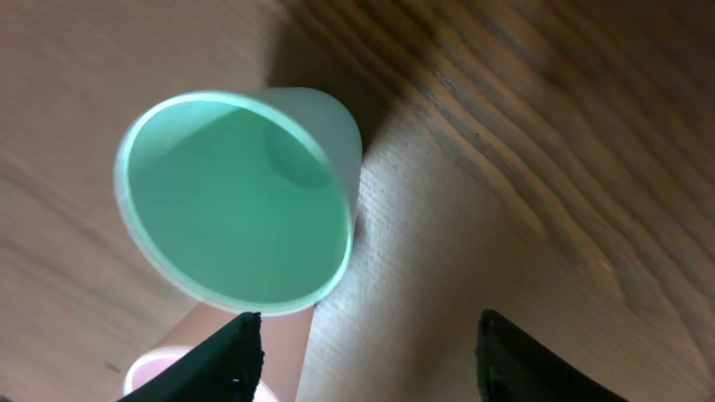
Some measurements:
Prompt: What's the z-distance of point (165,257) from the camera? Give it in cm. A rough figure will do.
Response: 12

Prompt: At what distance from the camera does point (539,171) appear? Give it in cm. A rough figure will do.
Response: 18

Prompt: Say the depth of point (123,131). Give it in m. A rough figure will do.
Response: 0.21

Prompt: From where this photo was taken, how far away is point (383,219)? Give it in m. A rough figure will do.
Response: 0.20

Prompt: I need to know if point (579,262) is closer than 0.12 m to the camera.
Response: no

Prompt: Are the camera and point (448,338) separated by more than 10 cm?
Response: yes

